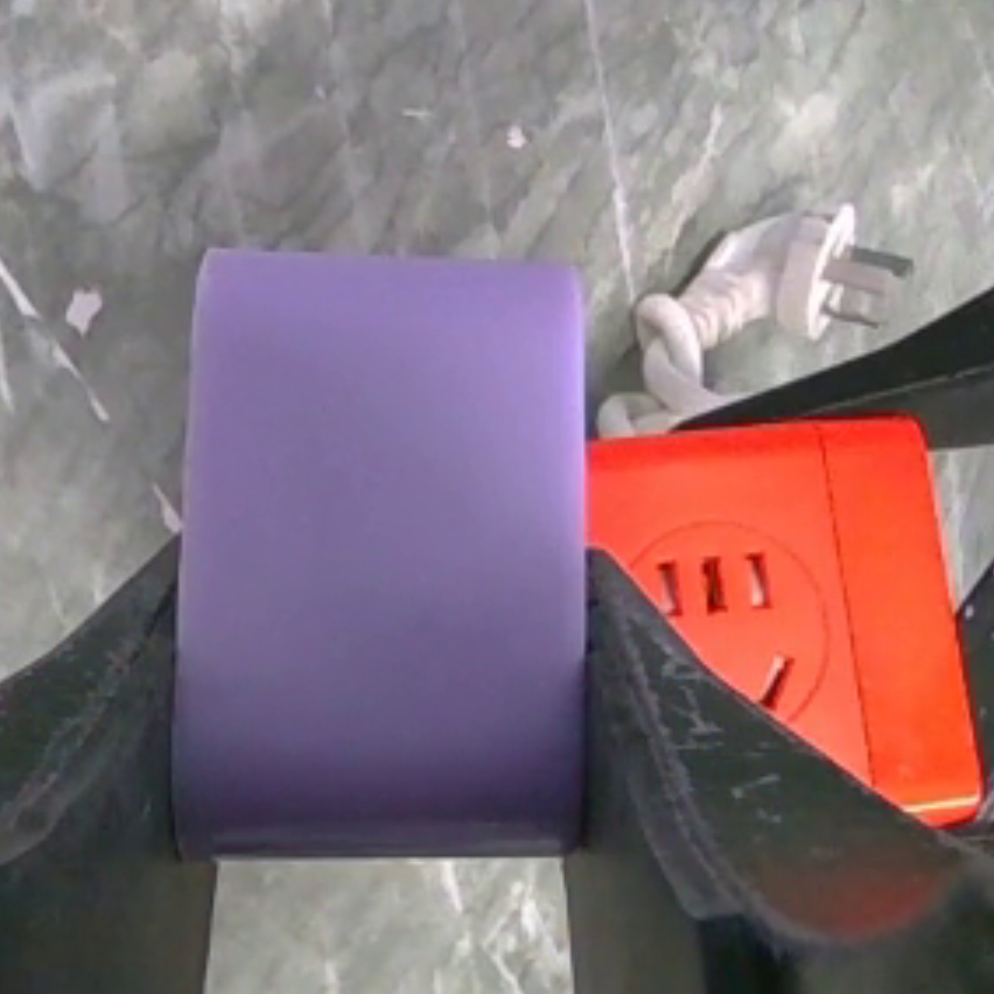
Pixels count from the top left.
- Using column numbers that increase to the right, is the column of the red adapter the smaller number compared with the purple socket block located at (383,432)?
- no
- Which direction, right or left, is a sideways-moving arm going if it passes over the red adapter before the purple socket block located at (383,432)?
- left
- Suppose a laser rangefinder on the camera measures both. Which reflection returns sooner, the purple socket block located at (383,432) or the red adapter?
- the purple socket block
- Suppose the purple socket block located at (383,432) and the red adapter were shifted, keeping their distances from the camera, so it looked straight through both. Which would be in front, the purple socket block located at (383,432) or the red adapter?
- the purple socket block
